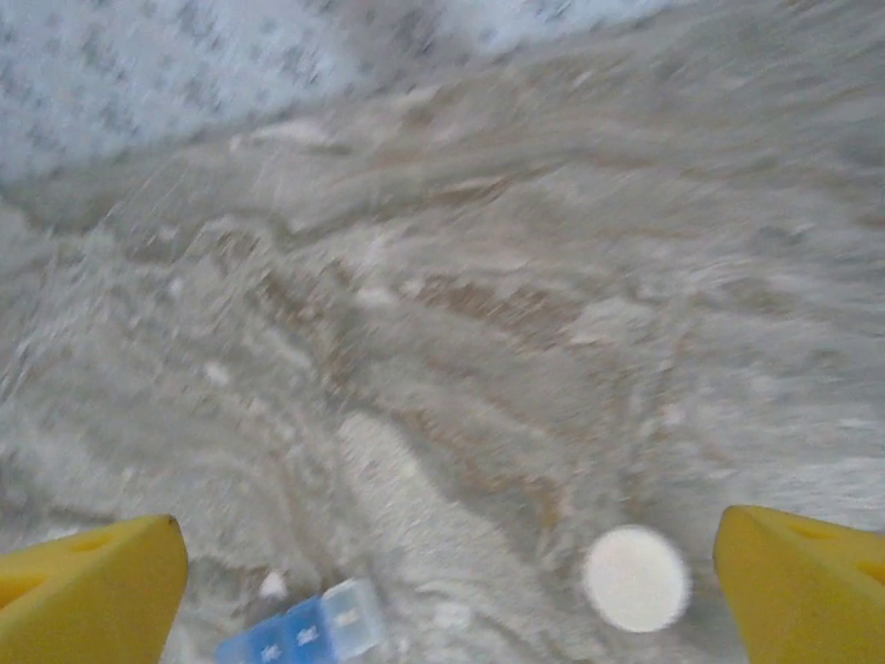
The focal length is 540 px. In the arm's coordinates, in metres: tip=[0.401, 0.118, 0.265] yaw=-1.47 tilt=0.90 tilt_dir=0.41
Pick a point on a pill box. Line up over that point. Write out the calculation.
Pill box: at (304, 628)
Where the gripper would land: (588, 548)
Gap right in the picture ≈ -0.184 m
Gap up in the picture ≈ -0.041 m
Picture right, in the arm's axes = (cos(yaw), sin(yaw)) = (cos(-1.47), sin(-1.47)) = (0.101, -0.995)
Picture up, in the arm's axes = (-sin(yaw), cos(yaw)) = (0.995, 0.101)
Move = gap right * picture right + gap up * picture up = -0.184 * (0.101, -0.995) + (-0.041) * (0.995, 0.101) = (-0.059, 0.179) m
Target = tip + move = (0.401, 0.118) + (-0.059, 0.179) = (0.342, 0.297) m
Distance to move = sqrt((-0.059)^2 + 0.179^2) = 0.188 m
Lined up before moving (within 0.02 m)? 0.188 >= 0.02, so no
